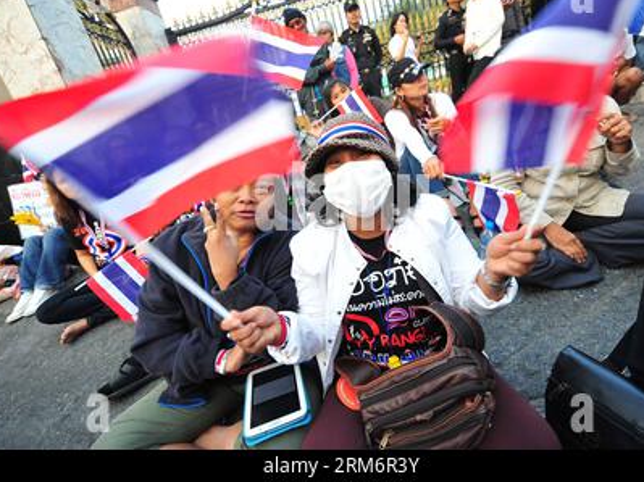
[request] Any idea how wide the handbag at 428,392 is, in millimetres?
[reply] 270 mm.
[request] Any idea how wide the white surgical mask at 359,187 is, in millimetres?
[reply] 152 mm.
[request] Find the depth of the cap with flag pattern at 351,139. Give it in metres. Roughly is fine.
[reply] 1.08 m.
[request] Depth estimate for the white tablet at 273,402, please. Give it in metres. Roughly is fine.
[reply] 1.08 m.
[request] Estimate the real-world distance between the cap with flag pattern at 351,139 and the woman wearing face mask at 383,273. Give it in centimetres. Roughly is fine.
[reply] 32 cm.
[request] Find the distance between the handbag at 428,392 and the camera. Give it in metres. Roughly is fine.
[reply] 0.89 m.
